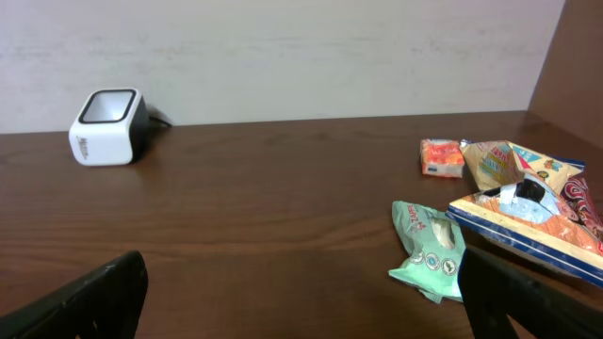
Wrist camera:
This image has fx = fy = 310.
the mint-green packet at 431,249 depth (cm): 27.1
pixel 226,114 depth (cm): 59.6
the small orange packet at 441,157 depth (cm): 43.8
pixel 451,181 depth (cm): 42.7
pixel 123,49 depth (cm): 52.0
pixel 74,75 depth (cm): 53.5
